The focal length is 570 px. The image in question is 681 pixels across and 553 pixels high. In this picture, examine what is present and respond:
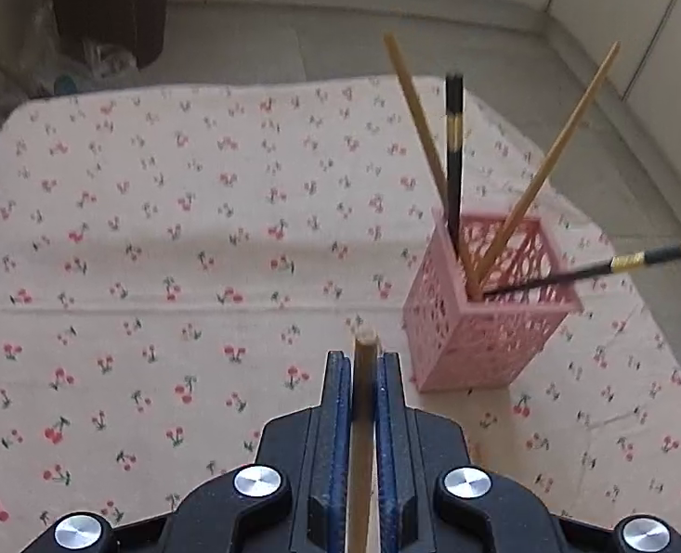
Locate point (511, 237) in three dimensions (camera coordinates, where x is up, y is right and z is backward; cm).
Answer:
(2.4, 10.9, -35.4)

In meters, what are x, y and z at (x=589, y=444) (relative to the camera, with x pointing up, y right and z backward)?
(-0.120, 0.171, -0.362)

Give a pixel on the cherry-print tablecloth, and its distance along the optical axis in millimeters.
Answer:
(144, 276), 389 millimeters

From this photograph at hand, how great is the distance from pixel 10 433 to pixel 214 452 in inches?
5.08

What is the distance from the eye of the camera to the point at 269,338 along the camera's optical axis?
378 mm

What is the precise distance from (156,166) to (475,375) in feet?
0.972

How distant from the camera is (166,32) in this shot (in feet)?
3.454

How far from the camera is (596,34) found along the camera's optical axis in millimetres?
1082

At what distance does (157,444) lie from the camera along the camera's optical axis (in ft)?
1.045

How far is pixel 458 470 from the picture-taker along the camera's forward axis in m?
0.082

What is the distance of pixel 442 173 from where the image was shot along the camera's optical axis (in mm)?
319

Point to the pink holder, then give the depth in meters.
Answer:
(483, 313), 0.293 meters

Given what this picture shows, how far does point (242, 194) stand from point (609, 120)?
0.989 meters

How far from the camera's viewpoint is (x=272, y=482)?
0.081m

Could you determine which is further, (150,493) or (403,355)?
(403,355)

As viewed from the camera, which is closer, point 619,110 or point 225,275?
point 225,275

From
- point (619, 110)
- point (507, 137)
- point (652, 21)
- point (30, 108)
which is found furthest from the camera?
point (619, 110)

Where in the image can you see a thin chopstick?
(362, 489)

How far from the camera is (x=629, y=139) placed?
1.067 m

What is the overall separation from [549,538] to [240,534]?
0.042 m
